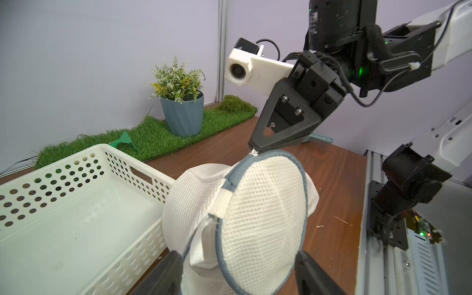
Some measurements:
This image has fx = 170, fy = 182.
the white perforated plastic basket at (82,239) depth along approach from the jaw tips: 5 inches
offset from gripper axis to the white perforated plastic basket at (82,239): 10 inches to the left and 6 inches down
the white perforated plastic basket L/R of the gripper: left
